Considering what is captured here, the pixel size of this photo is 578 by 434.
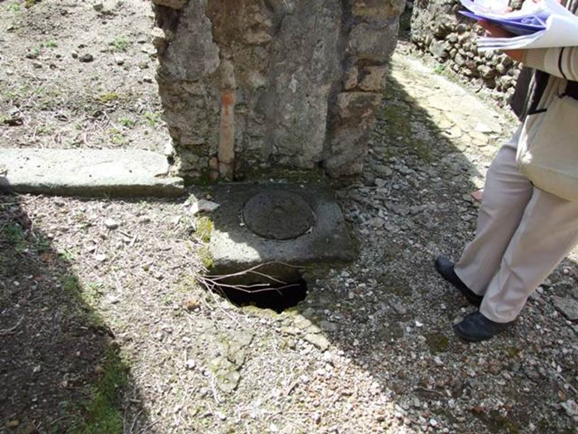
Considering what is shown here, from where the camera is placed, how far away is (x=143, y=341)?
2.20m

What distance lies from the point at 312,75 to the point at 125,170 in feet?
4.38

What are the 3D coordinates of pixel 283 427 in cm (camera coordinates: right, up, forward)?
(-3, -89, 197)

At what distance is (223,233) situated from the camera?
2.73 metres

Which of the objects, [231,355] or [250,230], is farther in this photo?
[250,230]

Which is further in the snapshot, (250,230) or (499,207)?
(250,230)

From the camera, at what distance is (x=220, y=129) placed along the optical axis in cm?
289

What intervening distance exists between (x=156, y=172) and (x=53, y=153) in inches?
28.7

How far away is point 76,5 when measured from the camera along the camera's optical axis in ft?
15.7

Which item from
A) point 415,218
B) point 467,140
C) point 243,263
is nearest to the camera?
point 243,263

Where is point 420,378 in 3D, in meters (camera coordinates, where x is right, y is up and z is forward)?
(0.62, -0.76, 2.19)

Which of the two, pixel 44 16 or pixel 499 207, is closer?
pixel 499 207

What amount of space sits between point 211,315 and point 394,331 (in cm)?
94

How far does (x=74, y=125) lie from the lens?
349 centimetres

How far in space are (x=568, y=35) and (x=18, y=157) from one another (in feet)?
10.1

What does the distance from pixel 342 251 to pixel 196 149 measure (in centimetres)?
113

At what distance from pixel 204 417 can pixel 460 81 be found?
4.25 metres

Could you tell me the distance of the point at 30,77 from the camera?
3852 mm

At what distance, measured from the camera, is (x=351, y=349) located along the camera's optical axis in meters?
2.28

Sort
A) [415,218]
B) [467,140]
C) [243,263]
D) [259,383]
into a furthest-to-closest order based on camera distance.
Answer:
[467,140], [415,218], [243,263], [259,383]

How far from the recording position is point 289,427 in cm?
197

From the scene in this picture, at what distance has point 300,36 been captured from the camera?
2.63m

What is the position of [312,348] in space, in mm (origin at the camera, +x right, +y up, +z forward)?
(117, -642, 2275)
